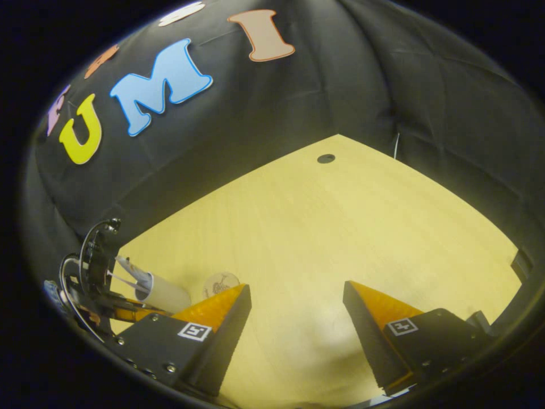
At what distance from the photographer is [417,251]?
0.204 m

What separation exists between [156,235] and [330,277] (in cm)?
61.4

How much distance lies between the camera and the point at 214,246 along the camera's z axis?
400 mm

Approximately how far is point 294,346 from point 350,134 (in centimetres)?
68.8

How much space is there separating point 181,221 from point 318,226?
0.451m

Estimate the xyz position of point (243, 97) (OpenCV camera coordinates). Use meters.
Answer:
(-0.089, -0.350, 0.456)

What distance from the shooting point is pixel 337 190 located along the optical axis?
379 millimetres

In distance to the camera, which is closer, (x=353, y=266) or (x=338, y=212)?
(x=353, y=266)

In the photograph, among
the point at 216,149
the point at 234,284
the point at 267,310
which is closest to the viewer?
the point at 267,310

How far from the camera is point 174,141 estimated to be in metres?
0.493

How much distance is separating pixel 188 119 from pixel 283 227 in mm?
445

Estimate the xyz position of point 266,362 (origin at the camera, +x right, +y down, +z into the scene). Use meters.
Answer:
(-0.016, 0.239, 0.164)

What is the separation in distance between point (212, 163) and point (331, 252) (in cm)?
47.2

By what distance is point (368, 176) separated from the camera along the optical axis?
0.374 metres

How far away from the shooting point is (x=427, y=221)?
0.754 feet

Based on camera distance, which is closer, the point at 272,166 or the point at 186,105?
the point at 186,105

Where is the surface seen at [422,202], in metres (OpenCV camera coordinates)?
(0.269, -0.013, 0.260)

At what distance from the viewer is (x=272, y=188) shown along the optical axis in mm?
481

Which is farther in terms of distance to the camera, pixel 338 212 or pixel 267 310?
pixel 338 212

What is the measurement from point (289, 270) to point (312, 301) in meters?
0.072

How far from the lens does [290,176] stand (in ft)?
1.612

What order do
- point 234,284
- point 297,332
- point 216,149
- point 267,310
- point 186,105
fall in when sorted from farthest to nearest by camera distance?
point 216,149
point 186,105
point 234,284
point 267,310
point 297,332

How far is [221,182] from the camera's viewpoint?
614 mm
